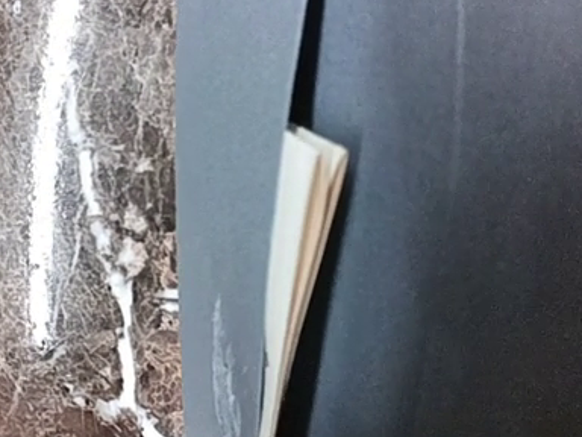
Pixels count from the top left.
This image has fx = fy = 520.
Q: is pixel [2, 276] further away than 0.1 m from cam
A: Yes.
